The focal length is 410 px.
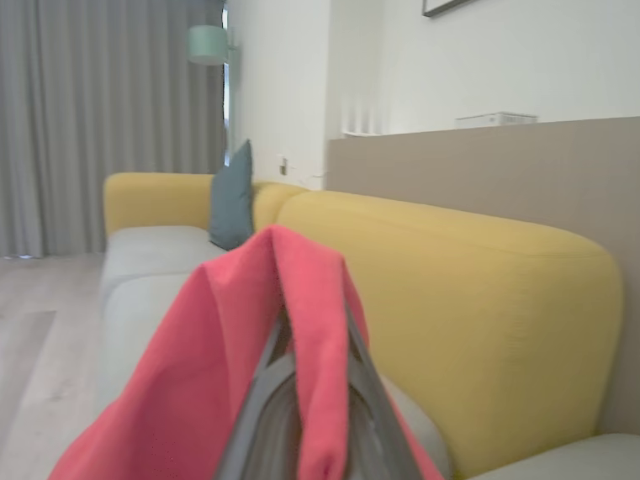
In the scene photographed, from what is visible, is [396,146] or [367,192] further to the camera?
[367,192]

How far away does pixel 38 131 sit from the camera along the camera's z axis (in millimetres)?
3019

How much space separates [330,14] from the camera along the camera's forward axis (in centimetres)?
182.4

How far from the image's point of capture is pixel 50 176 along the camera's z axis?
122.10 inches

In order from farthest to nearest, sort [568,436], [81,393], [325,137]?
1. [325,137]
2. [81,393]
3. [568,436]

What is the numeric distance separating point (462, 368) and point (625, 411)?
1.144ft

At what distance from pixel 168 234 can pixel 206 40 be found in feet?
4.964

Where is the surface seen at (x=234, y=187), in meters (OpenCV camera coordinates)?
(-0.386, -0.233, 1.863)

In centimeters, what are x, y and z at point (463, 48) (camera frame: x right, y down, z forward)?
(50.9, -67.9, 149.3)

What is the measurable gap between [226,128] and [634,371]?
3.409 m

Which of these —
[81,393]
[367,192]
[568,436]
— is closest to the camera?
[568,436]

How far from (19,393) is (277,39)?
2.139 m

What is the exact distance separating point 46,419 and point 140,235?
1172mm

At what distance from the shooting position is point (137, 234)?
2236 millimetres

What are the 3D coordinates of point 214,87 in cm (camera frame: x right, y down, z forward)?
(-88.8, -129.2, 352.9)

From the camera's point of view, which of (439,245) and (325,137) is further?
(325,137)

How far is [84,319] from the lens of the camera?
76.14 inches

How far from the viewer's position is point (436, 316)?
0.777m

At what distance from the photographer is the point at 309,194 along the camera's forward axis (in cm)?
150.1

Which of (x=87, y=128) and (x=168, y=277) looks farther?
(x=87, y=128)

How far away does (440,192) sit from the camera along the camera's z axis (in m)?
1.238

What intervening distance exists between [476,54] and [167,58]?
2712 millimetres

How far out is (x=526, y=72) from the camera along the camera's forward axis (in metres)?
1.267
